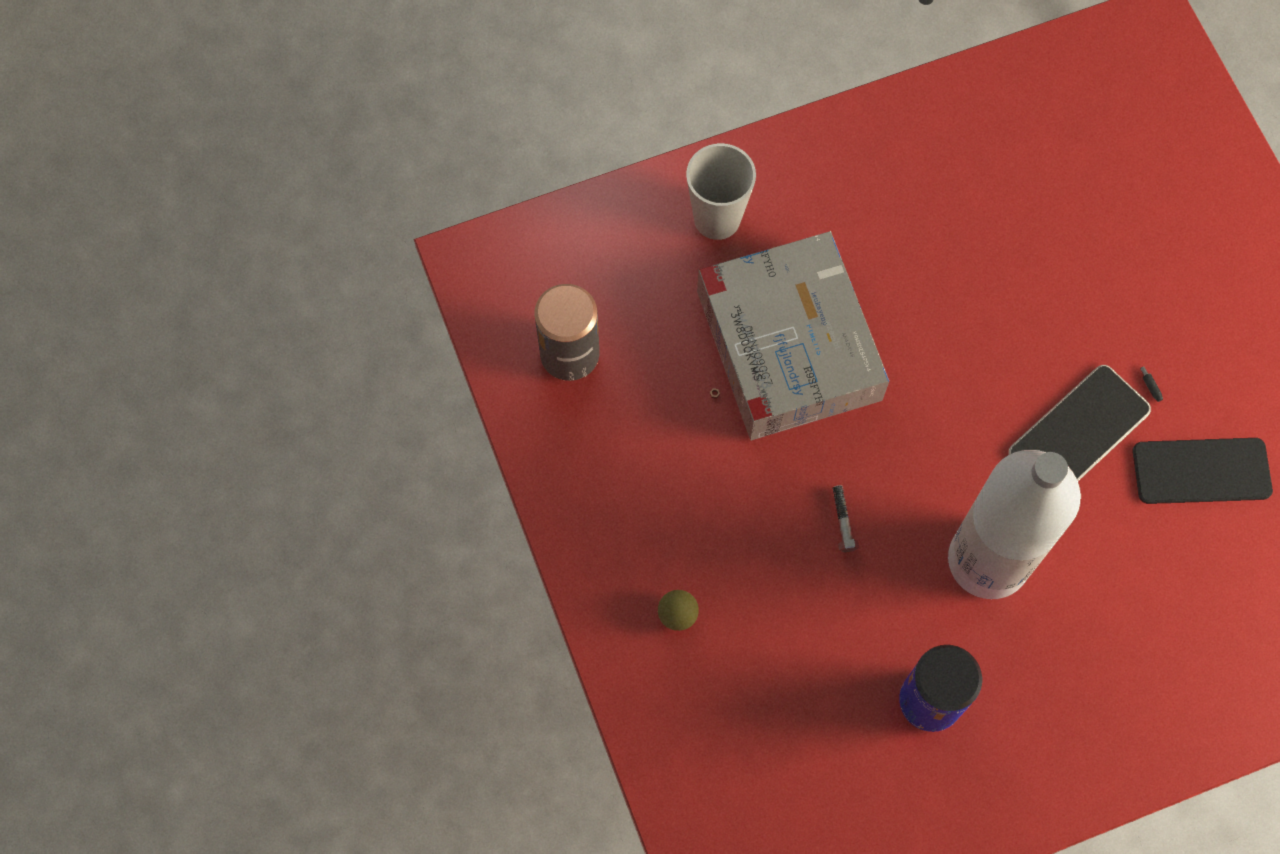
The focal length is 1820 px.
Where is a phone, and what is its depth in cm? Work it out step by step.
Pixel: (1087, 421)
Endpoints: (1056, 405), (1103, 455)
Apparent size = √((1103 - 1056)² + (455 - 405)²) = 69 px
Real size ≈ 7.4 cm
Depth = focal length · real size / apparent size = 1820 · 7.4 / 69 = 195.2 cm
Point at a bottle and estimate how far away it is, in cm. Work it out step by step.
Pixel: (1013, 523)
Endpoints: (976, 498), (1050, 548)
Apparent size = √((1050 - 976)² + (548 - 498)²) = 89 px
Real size ≈ 8.3 cm
Depth = focal length · real size / apparent size = 1820 · 8.3 / 89 = 169.7 cm
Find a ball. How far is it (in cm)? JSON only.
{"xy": [678, 610], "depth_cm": 188.1}
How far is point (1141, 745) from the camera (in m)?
1.877
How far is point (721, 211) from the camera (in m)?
1.980
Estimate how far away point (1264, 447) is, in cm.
197.7
